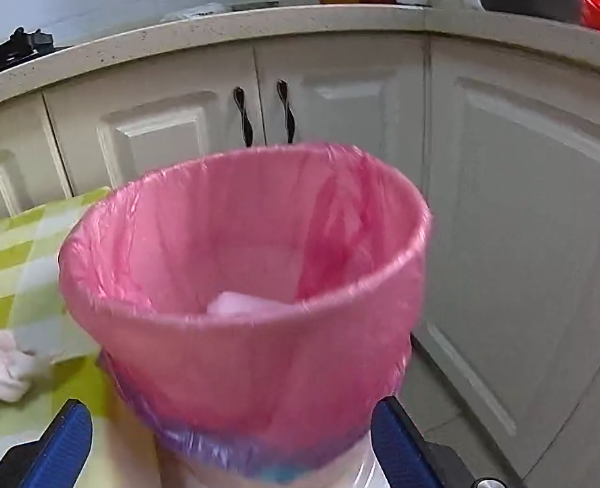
the point at <11, 189> to the point at <109, 228> straight line (centimetres):
34
the point at <389, 232> depth (from camera) (centimetres):
31
measured depth of the point at <4, 347> (centimetres):
22
the point at <362, 241> depth (centimetres):
35
the point at <532, 5> observed depth (centimetres):
43
the point at <109, 228> camera distance (centimetres):
28
